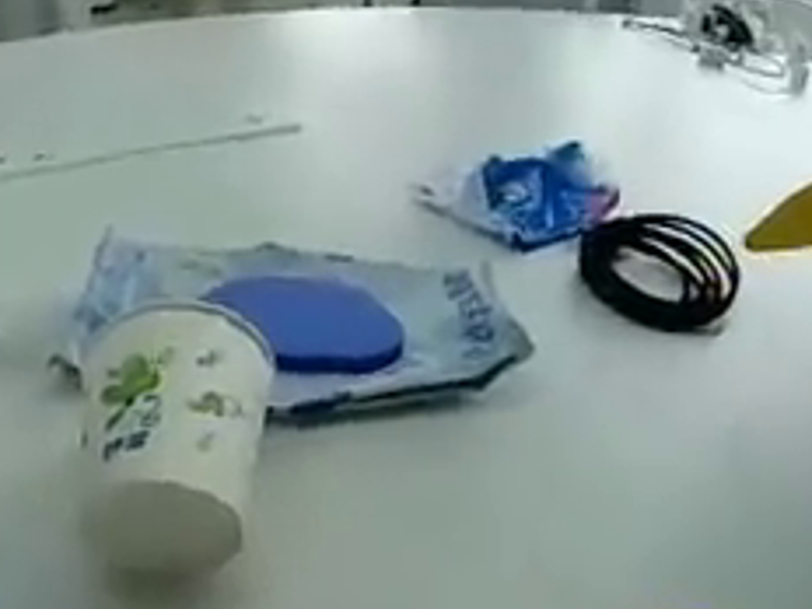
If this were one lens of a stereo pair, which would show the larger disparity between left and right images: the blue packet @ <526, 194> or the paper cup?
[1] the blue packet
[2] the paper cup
2
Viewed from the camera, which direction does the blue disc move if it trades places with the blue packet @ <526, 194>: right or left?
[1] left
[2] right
2
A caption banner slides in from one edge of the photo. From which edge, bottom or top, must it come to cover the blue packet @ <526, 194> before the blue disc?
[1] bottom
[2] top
2
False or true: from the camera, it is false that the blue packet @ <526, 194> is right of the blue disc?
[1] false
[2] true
1
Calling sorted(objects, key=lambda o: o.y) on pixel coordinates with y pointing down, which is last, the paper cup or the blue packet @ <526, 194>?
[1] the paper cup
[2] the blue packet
1
